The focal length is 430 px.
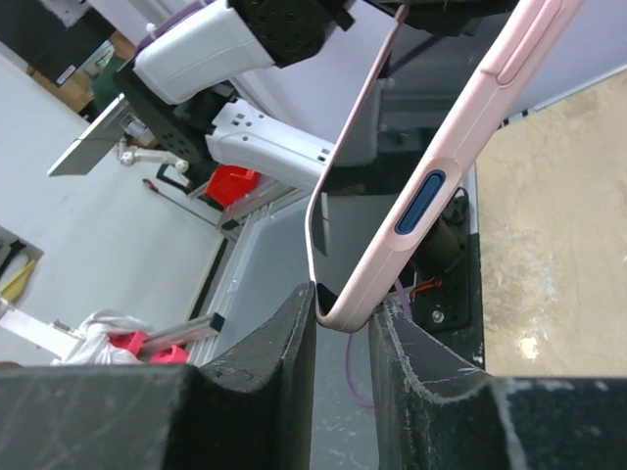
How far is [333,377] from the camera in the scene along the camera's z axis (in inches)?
20.87

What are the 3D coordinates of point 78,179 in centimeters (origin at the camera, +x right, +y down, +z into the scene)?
(-135.9, -32.1, 257.9)

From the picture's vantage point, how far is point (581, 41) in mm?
552

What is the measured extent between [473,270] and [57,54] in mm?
1031

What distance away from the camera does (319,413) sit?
508 millimetres

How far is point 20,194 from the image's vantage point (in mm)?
2328

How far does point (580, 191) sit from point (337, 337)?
0.34 m

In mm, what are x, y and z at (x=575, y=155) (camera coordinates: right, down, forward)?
(313, -96, 483)

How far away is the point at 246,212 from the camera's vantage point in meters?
1.24

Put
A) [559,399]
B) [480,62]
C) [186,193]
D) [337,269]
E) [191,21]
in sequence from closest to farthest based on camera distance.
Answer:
[559,399] → [480,62] → [337,269] → [191,21] → [186,193]

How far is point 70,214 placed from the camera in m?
2.49

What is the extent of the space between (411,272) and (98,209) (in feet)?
8.22

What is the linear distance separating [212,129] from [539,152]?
40.6cm

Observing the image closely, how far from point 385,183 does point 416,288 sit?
1.374 feet

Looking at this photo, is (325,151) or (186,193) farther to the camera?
(186,193)

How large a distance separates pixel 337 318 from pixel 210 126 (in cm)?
39.7

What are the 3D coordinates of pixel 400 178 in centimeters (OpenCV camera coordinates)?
(2.3, -1.5, 11.3)

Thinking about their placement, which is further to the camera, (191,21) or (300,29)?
(191,21)

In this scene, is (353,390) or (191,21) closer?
(191,21)

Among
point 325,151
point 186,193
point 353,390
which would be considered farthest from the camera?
point 186,193

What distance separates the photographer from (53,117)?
2.57 meters

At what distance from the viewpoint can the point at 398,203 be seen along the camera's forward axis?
4.30 inches

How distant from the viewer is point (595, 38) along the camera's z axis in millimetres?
545
